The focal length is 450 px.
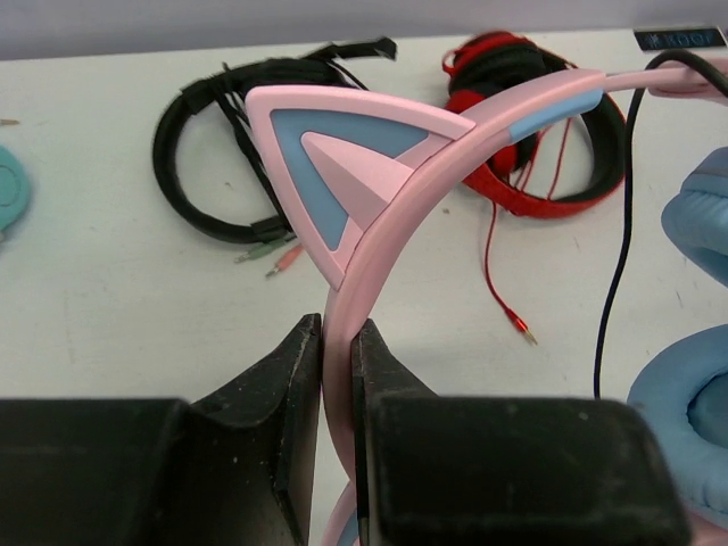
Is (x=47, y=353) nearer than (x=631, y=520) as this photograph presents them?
No

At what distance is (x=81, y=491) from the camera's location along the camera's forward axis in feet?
0.101

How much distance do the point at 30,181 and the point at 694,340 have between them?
1.659 feet

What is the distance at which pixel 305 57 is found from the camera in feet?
1.324

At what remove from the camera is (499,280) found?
40.5 cm

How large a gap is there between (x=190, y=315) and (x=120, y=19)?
30.7cm

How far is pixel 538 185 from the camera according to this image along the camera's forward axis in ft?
1.434

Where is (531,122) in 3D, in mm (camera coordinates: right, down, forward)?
(43, -38, 108)

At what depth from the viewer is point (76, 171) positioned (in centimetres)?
41.4

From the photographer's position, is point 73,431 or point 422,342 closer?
point 73,431

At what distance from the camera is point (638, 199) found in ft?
1.455

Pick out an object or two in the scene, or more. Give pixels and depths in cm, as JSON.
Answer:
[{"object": "pink headband", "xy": [341, 182], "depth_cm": 11.2}]

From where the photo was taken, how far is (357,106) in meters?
0.105

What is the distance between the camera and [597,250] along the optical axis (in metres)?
0.421

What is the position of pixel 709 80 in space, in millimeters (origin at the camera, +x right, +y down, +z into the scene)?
(91, -51, 114)

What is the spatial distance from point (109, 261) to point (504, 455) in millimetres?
421

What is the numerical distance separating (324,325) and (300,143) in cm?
5.0

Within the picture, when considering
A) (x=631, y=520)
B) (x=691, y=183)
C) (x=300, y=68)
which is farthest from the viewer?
(x=300, y=68)
